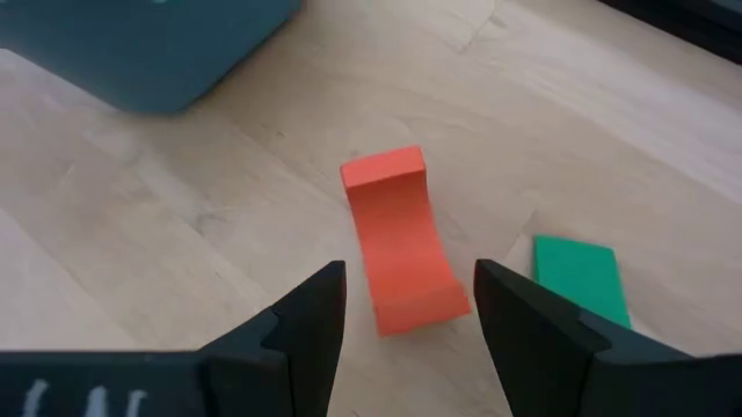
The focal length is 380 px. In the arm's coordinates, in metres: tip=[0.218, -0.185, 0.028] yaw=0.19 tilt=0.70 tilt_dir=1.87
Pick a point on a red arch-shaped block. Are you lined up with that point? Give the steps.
Red arch-shaped block: pixel (399, 236)
Going straight down, the gripper lands at: (408, 284)
Gap right in the image ≈ -0.003 m
Gap up in the image ≈ 0.018 m
Image right, in the arm's axes = (cos(yaw), sin(yaw)) = (cos(0.19), sin(0.19)) = (0.982, 0.189)
Image up, in the arm's axes = (-sin(yaw), cos(yaw)) = (-0.189, 0.982)
Move = gap right · image right + gap up · image up = -0.003 · (0.982, 0.189) + 0.018 · (-0.189, 0.982) = (-0.006, 0.017) m
Goal = tip + move = (0.218, -0.185) + (-0.006, 0.017) = (0.212, -0.168) m
Length of the move = √((-0.006)² + 0.017²) = 0.018 m
Lined up (within 0.02 m)? 0.018 < 0.02, so yes
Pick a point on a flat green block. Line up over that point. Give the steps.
Flat green block: pixel (581, 278)
Going straight down, the gripper lands at: (408, 284)
Gap right in the image ≈ 0.062 m
Gap up in the image ≈ 0.003 m
Image right, in the arm's axes = (cos(yaw), sin(yaw)) = (cos(0.19), sin(0.19)) = (0.982, 0.189)
Image up, in the arm's axes = (-sin(yaw), cos(yaw)) = (-0.189, 0.982)
Move = gap right · image right + gap up · image up = 0.062 · (0.982, 0.189) + 0.003 · (-0.189, 0.982) = (0.060, 0.015) m
Goal = tip + move = (0.218, -0.185) + (0.060, 0.015) = (0.278, -0.170) m
Length of the move = √(0.060² + 0.015²) = 0.062 m
Lined up before moving (within 0.02 m)? 0.062 ≥ 0.02, so no
